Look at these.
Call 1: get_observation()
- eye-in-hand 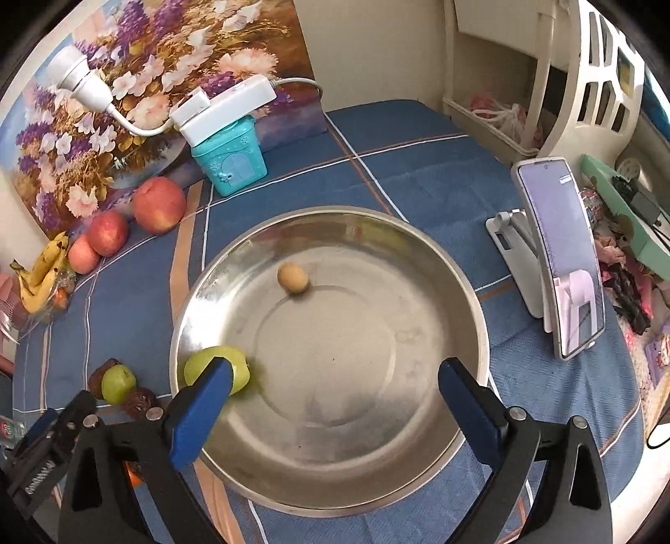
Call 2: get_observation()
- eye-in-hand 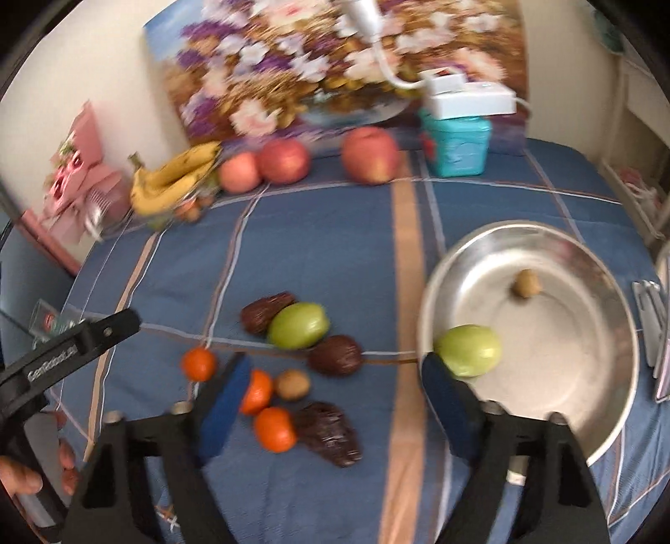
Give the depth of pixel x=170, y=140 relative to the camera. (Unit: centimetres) 41.5 centimetres
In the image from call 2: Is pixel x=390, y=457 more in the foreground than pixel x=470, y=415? no
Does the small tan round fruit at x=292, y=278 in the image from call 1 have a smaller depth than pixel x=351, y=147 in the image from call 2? yes
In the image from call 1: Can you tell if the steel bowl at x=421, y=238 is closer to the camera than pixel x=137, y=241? yes
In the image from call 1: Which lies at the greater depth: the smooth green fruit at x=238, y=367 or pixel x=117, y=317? pixel x=117, y=317
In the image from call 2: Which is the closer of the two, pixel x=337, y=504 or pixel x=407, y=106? pixel x=337, y=504
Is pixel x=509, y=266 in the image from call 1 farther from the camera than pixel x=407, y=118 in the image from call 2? no
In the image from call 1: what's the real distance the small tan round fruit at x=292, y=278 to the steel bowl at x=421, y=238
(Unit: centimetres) 10.2 centimetres
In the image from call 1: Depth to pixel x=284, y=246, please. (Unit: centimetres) 21.9 centimetres
